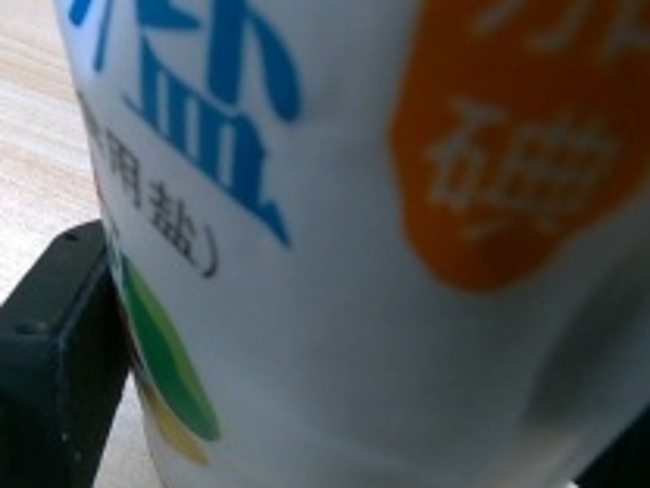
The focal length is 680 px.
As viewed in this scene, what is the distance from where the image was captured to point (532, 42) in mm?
35

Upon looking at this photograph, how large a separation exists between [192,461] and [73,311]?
0.068 ft

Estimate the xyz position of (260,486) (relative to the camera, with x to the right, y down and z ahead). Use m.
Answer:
(-0.007, 0.024, 0.068)

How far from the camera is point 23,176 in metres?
0.161

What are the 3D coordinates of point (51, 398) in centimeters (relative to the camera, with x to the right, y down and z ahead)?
(-2.8, 1.6, 6.7)

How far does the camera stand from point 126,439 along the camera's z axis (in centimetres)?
12.7

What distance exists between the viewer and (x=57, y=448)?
0.069 meters

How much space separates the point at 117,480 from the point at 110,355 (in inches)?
2.02

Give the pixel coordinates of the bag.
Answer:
(404,161)

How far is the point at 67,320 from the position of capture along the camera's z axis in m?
0.071

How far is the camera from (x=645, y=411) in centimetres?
7.5

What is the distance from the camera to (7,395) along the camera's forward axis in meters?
0.067

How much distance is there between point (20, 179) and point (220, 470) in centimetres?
11.8

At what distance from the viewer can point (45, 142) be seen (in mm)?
169
